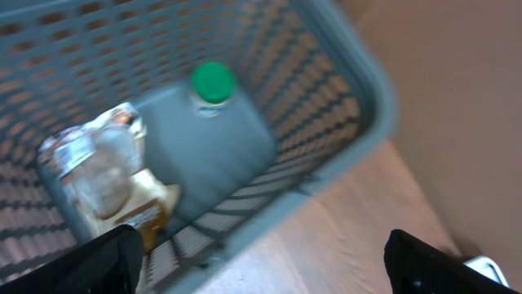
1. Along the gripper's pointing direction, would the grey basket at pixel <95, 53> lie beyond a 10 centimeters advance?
yes
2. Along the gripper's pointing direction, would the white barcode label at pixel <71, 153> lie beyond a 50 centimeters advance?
no
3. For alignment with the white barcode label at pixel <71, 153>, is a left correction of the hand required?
yes
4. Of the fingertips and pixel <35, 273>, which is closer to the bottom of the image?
pixel <35, 273>
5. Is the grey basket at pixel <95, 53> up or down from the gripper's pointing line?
up
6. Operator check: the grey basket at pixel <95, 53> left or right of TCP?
left
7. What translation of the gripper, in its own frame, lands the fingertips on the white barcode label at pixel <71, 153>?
left: 27.6 centimeters, down: 10.3 centimeters and forward: 26.6 centimeters
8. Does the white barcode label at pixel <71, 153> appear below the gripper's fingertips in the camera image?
no
